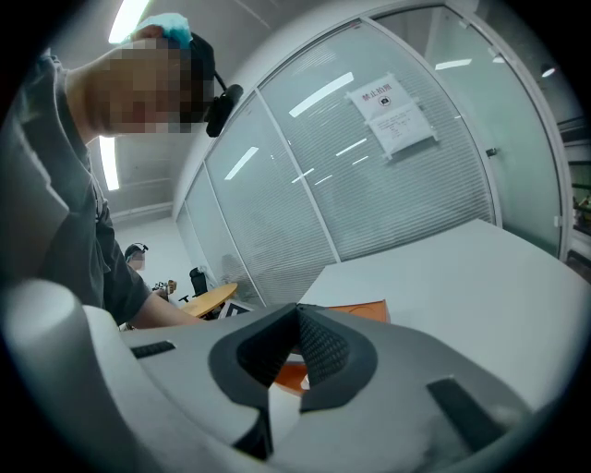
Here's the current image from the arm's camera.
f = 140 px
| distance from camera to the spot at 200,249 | 2203 mm. |
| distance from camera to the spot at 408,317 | 293 mm. |
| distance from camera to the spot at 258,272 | 1469 mm. |
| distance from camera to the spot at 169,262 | 2432 mm. |
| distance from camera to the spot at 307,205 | 969 mm. |
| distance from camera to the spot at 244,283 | 1697 mm. |
